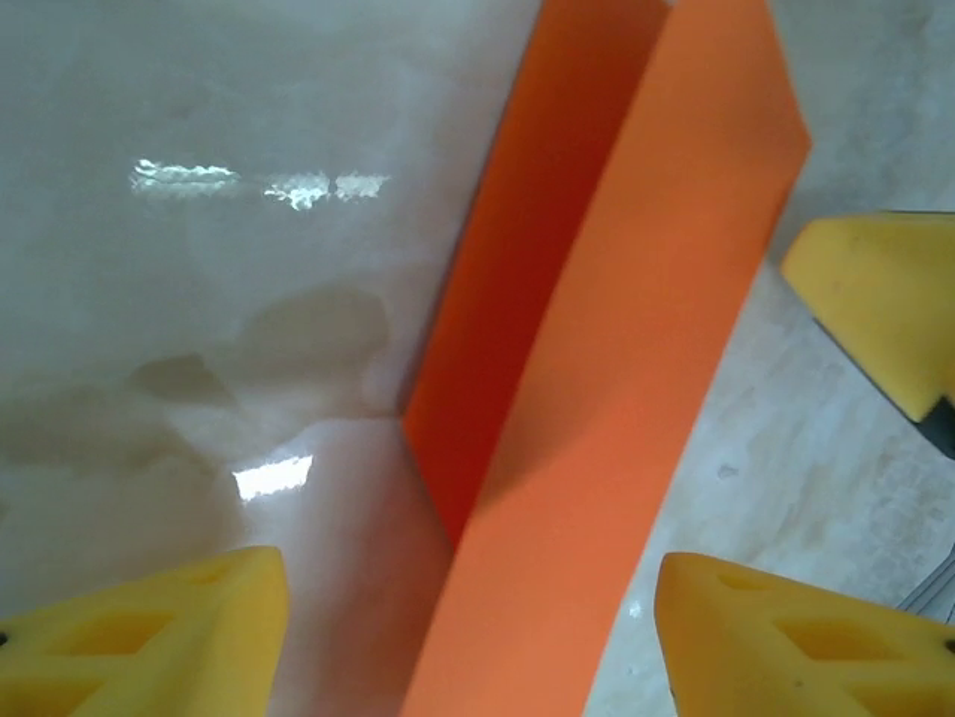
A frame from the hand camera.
Input: Looking down from my wrist, is the orange sheet @ (x=588, y=51) off to my left?
A. No
B. Yes
Output: A.
Input: As viewed from the wrist camera, by how much is the orange sheet @ (x=588, y=51) above or below the gripper's line?
A. 76 millimeters down
B. 76 millimeters up
Output: B.
Input: How far does the arm still need to advance before the fingertips are even with the orange sheet @ (x=588, y=51)?
A. 36 millimeters
B. 21 millimeters
Output: A.
